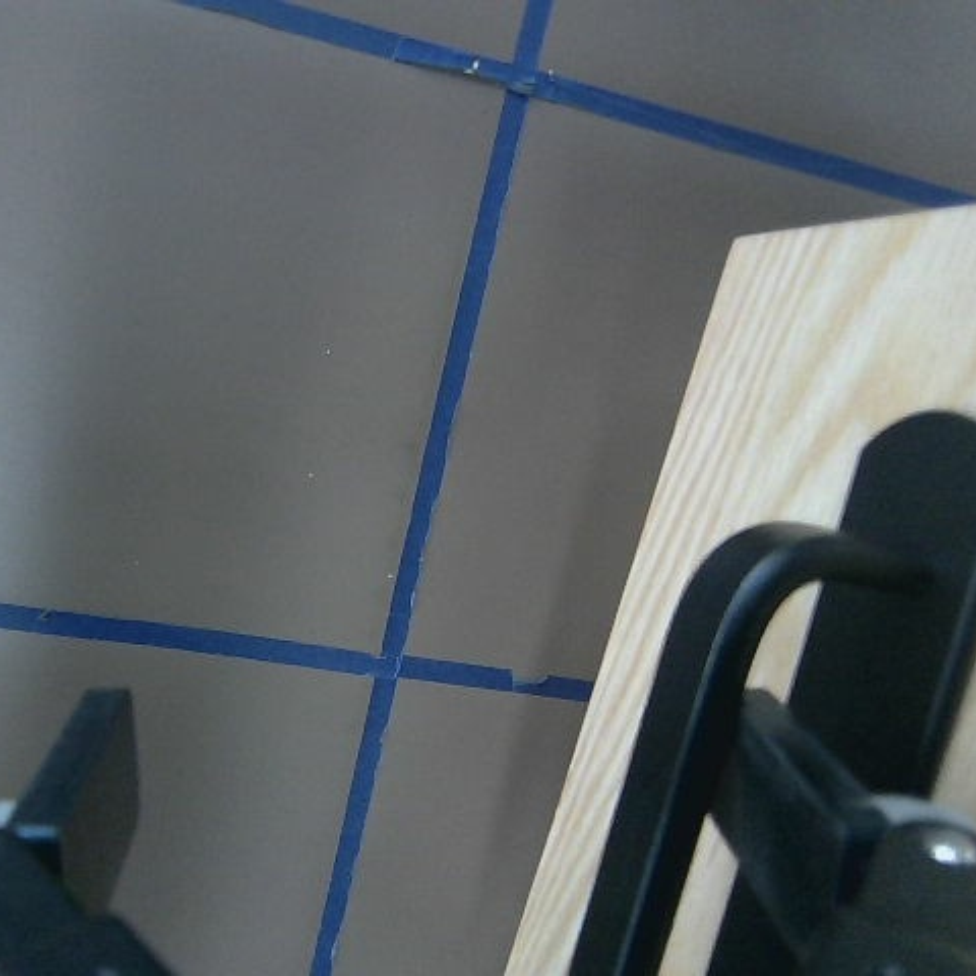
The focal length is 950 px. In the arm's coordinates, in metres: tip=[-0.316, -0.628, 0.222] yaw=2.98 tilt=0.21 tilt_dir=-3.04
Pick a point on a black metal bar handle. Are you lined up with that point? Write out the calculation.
Black metal bar handle: pixel (680, 755)
Where the gripper would land: (282, 503)
Offset right in the picture ≈ 0.029 m
Offset up in the picture ≈ 0.005 m (measured in the arm's xy plane; from this camera angle, the point appears below the landing spot)
Picture right, in the arm's axes = (cos(yaw), sin(yaw)) = (cos(2.98), sin(2.98)) = (-0.987, 0.161)
Picture up, in the arm's axes = (-sin(yaw), cos(yaw)) = (-0.161, -0.987)
Move = offset right × picture right + offset up × picture up = 0.029 × (-0.987, 0.161) + 0.005 × (-0.161, -0.987) = (-0.029, 0.000) m
New position = tip + move = (-0.316, -0.628) + (-0.029, 0.000) = (-0.345, -0.628) m
Length of the move = √((-0.029)² + 0.000²) = 0.029 m
Lined up (within 0.02 m)? 0.029 ≥ 0.02, so no
